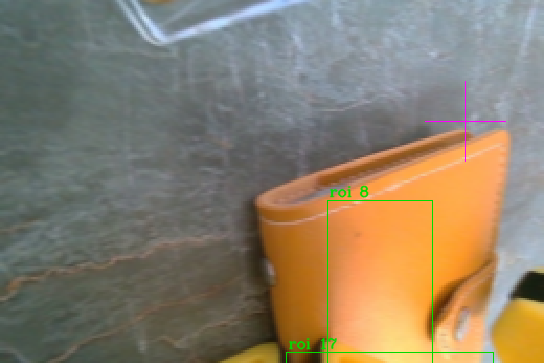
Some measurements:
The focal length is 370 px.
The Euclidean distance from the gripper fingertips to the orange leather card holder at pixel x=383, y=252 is 0.035m.
